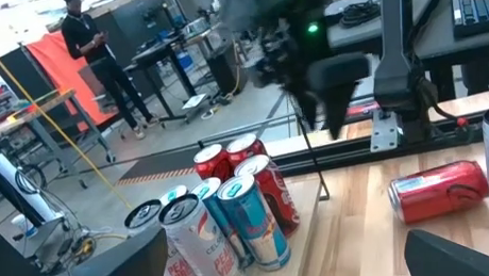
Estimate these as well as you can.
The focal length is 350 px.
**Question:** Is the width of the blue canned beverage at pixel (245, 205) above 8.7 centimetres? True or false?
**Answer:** False

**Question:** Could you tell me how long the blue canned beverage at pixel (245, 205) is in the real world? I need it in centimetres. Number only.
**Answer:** 13.9

